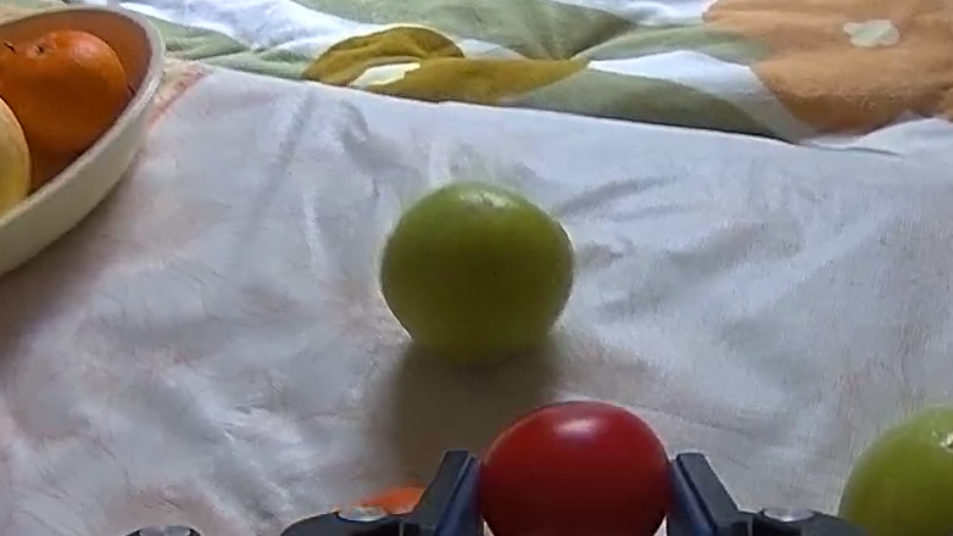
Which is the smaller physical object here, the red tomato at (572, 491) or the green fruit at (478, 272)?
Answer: The red tomato
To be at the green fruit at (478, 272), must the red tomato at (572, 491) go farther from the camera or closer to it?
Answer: Farther
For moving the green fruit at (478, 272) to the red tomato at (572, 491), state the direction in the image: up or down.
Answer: Down
